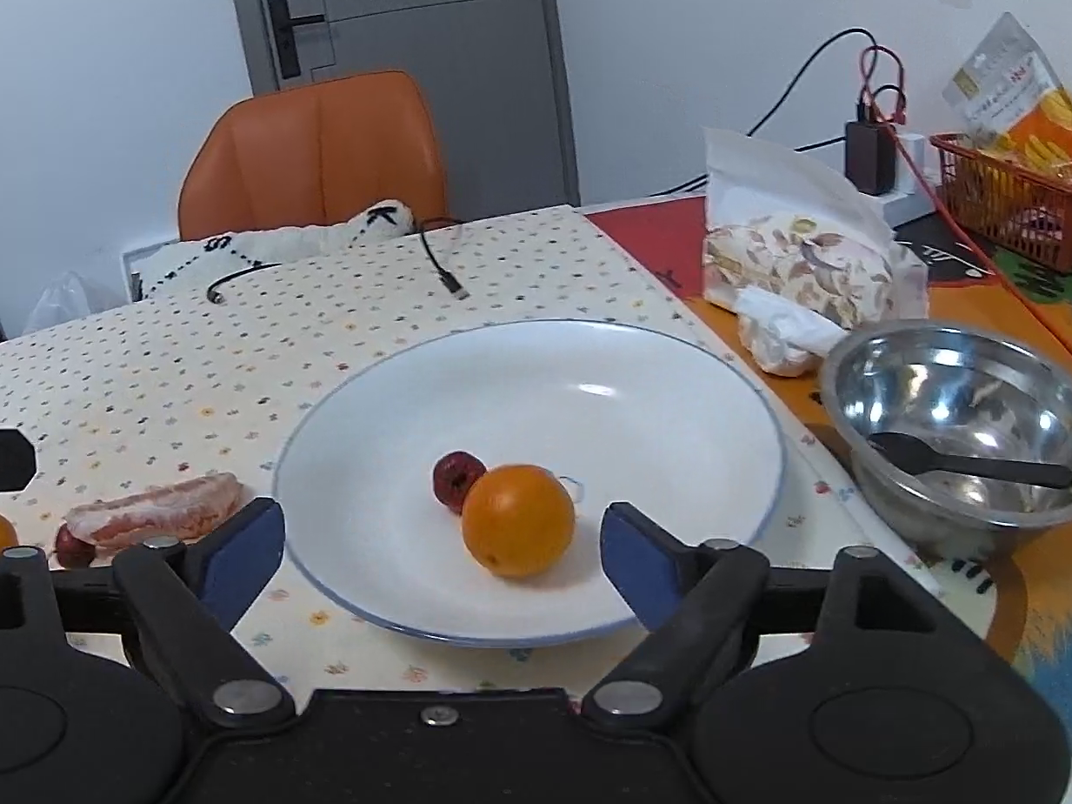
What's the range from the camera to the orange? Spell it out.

twenty-two centimetres

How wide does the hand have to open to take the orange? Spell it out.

four centimetres

